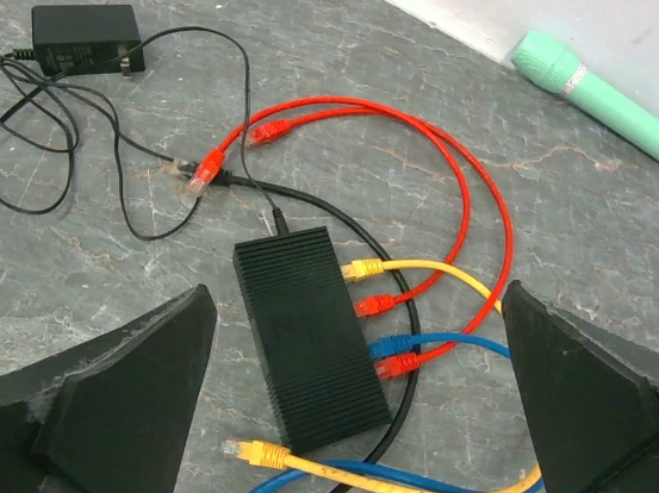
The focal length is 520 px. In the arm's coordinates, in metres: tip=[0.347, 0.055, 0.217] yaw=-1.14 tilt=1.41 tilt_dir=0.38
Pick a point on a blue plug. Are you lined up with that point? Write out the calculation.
Blue plug: pixel (389, 347)
Where the gripper would land if lowered vertically: (276, 414)
Offset right in the image ≈ 0.071 m
Offset up in the image ≈ 0.047 m
Image right, in the arm's axes = (cos(yaw), sin(yaw)) = (cos(-1.14), sin(-1.14)) = (0.418, -0.909)
Image up, in the arm's axes = (-sin(yaw), cos(yaw)) = (0.909, 0.418)
Move = offset right × image right + offset up × image up = 0.071 × (0.418, -0.909) + 0.047 × (0.909, 0.418) = (0.072, -0.045) m
Target = tip + move = (0.347, 0.055) + (0.072, -0.045) = (0.419, 0.010) m
Length of the move = √(0.072² + (-0.045)²) = 0.085 m
Lined up (within 0.02 m)? 0.085 ≥ 0.02, so no
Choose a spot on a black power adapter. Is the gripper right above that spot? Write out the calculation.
Black power adapter: pixel (85, 37)
Where the gripper would land if lowered vertically: (276, 414)
Offset right in the image ≈ -0.166 m
Offset up in the image ≈ 0.259 m
Image right, in the arm's axes = (cos(yaw), sin(yaw)) = (cos(-1.14), sin(-1.14)) = (0.418, -0.909)
Image up, in the arm's axes = (-sin(yaw), cos(yaw)) = (0.909, 0.418)
Move = offset right × image right + offset up × image up = -0.166 × (0.418, -0.909) + 0.259 × (0.909, 0.418) = (0.166, 0.259) m
Target = tip + move = (0.347, 0.055) + (0.166, 0.259) = (0.513, 0.314) m
Length of the move = √(0.166² + 0.259²) = 0.308 m
Lined up (within 0.02 m)? 0.308 ≥ 0.02, so no
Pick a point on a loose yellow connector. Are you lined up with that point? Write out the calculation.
Loose yellow connector: pixel (254, 451)
Where the gripper would land if lowered vertically: (276, 414)
Offset right in the image ≈ -0.011 m
Offset up in the image ≈ -0.021 m
Image right, in the arm's axes = (cos(yaw), sin(yaw)) = (cos(-1.14), sin(-1.14)) = (0.418, -0.909)
Image up, in the arm's axes = (-sin(yaw), cos(yaw)) = (0.909, 0.418)
Move = offset right × image right + offset up × image up = -0.011 × (0.418, -0.909) + (-0.021) × (0.909, 0.418) = (-0.024, 0.001) m
Target = tip + move = (0.347, 0.055) + (-0.024, 0.001) = (0.323, 0.056) m
Length of the move = √((-0.024)² + 0.001²) = 0.024 m
Lined up (within 0.02 m)? 0.024 ≥ 0.02, so no
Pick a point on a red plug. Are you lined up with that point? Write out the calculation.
Red plug: pixel (373, 305)
Where the gripper would land if lowered vertically: (276, 414)
Offset right in the image ≈ 0.060 m
Offset up in the image ≈ 0.076 m
Image right, in the arm's axes = (cos(yaw), sin(yaw)) = (cos(-1.14), sin(-1.14)) = (0.418, -0.909)
Image up, in the arm's axes = (-sin(yaw), cos(yaw)) = (0.909, 0.418)
Move = offset right × image right + offset up × image up = 0.060 × (0.418, -0.909) + 0.076 × (0.909, 0.418) = (0.094, -0.023) m
Target = tip + move = (0.347, 0.055) + (0.094, -0.023) = (0.441, 0.032) m
Length of the move = √(0.094² + (-0.023)²) = 0.097 m
Lined up (within 0.02 m)? 0.097 ≥ 0.02, so no
